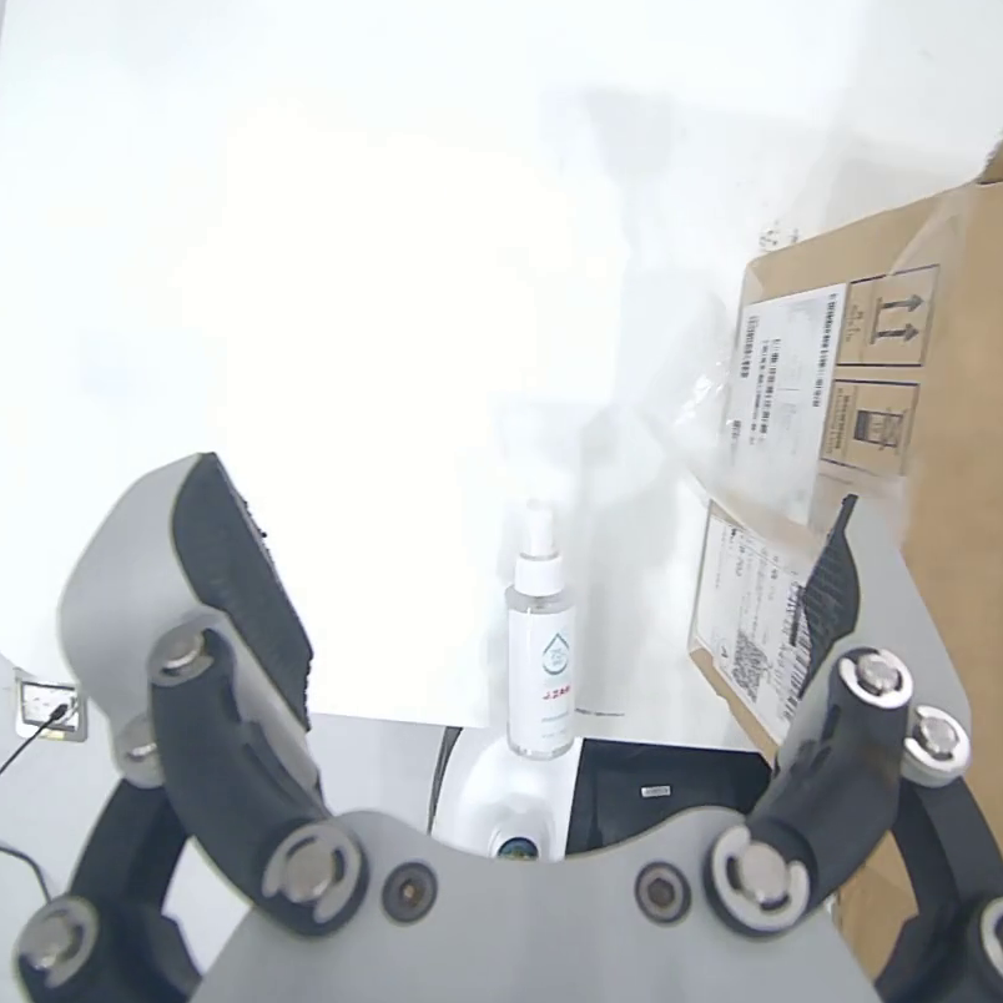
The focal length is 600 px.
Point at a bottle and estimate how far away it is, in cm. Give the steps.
Position in the image: (542, 633)
Endpoints: (540, 503), (540, 759)
Size in the image = 759 - 503 = 256 px
Physical size: about 14.2 cm
Depth = focal length * physical size / size in the image = 600 * 14.2 / 256 = 33.3 cm
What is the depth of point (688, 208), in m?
0.321
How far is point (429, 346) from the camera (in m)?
0.319
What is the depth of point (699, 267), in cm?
32.7
